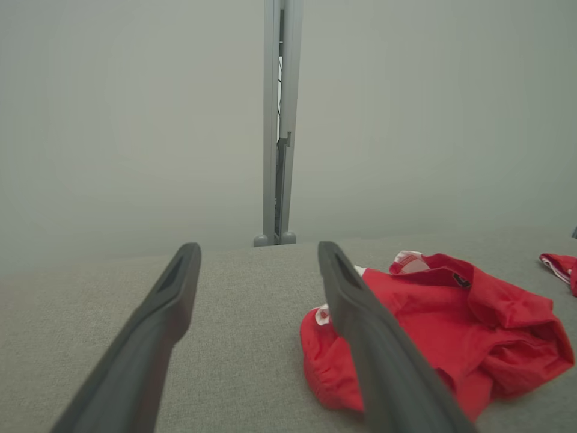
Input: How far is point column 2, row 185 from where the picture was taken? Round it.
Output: The z-distance from the camera to point column 2, row 185 is 58 cm.
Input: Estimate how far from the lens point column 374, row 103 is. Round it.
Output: The estimated depth of point column 374, row 103 from the camera is 71 cm.
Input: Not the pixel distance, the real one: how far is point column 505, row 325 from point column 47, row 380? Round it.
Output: The real-world distance between point column 505, row 325 and point column 47, row 380 is approximately 40 cm.
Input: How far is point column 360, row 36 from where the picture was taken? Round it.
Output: The estimated depth of point column 360, row 36 from the camera is 65 cm.
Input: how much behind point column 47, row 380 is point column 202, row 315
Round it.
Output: From the camera, point column 202, row 315 is more distant than point column 47, row 380 by 9 cm.
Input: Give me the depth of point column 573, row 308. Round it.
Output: Point column 573, row 308 is at a depth of 37 cm.
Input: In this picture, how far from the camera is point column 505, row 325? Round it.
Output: Point column 505, row 325 lies at roughly 25 cm from the camera.
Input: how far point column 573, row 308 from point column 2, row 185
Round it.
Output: The segment joining point column 573, row 308 and point column 2, row 185 has a length of 103 cm.
